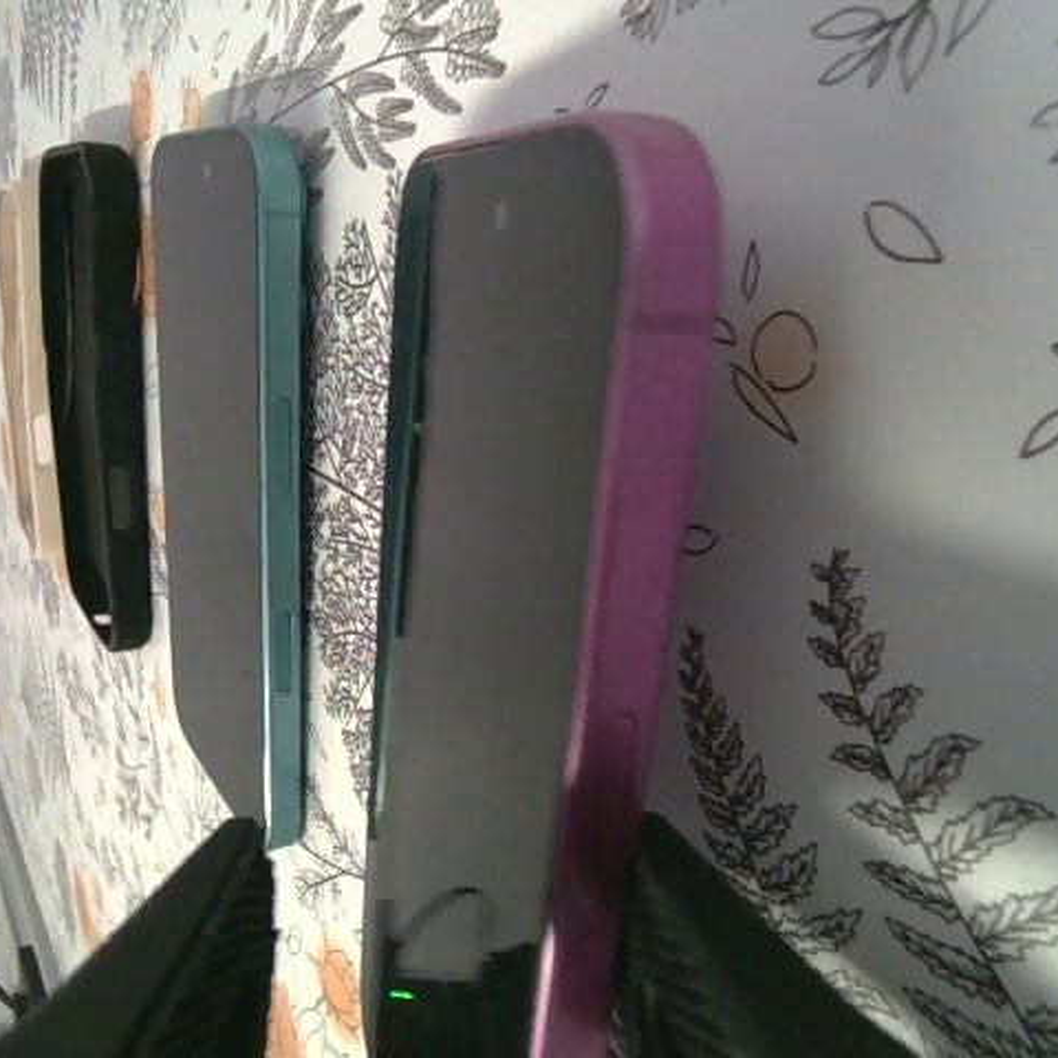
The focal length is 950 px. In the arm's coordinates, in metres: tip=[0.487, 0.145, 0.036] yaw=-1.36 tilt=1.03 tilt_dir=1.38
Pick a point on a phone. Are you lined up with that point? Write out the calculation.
Phone: at (563, 210)
Spot straight below the gripper: (531, 851)
Gap right in the image ~ 0.006 m
Gap up in the image ~ 0.065 m
Image right, in the arm's axes = (cos(yaw), sin(yaw)) = (cos(-1.36), sin(-1.36)) = (0.209, -0.978)
Image up, in the arm's axes = (-sin(yaw), cos(yaw)) = (0.978, 0.209)
Move = gap right * image right + gap up * image up = 0.006 * (0.209, -0.978) + 0.065 * (0.978, 0.209) = (0.065, 0.008) m
New position = tip + move = (0.487, 0.145) + (0.065, 0.008) = (0.552, 0.153) m
Length of the move = sqrt(0.065**2 + 0.008**2) = 0.065 m
Lined up (within 0.02 m)? 0.065 >= 0.02, so no
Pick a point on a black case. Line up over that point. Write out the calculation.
Black case: at (89, 175)
Spot straight below the gripper: (531, 851)
Gap right in the image ~ -0.192 m
Gap up in the image ~ 0.117 m
Image right, in the arm's axes = (cos(yaw), sin(yaw)) = (cos(-1.36), sin(-1.36)) = (0.209, -0.978)
Image up, in the arm's axes = (-sin(yaw), cos(yaw)) = (0.978, 0.209)
Move = gap right * image right + gap up * image up = -0.192 * (0.209, -0.978) + 0.117 * (0.978, 0.209) = (0.074, 0.212) m
New position = tip + move = (0.487, 0.145) + (0.074, 0.212) = (0.561, 0.357) m
Length of the move = sqrt(0.074**2 + 0.212**2) = 0.225 m
Lined up before moving (within 0.02 m)? 0.225 >= 0.02, so no
